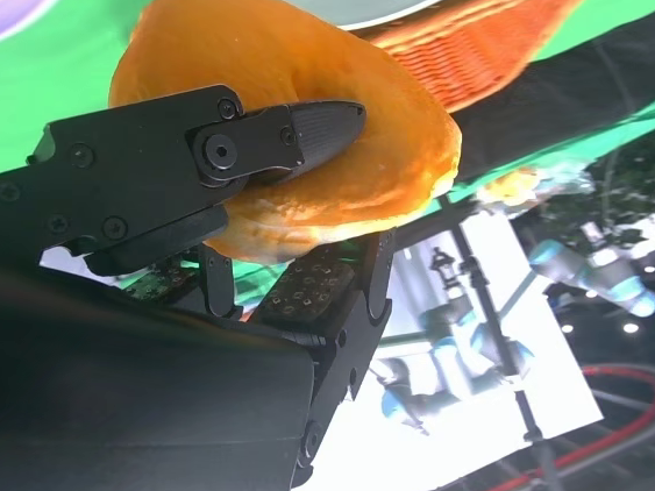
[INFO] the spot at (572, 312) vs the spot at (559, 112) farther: the spot at (572, 312)
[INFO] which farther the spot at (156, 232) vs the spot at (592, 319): the spot at (592, 319)
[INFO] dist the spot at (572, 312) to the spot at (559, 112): 439.6 cm
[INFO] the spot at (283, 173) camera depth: 9.1 cm
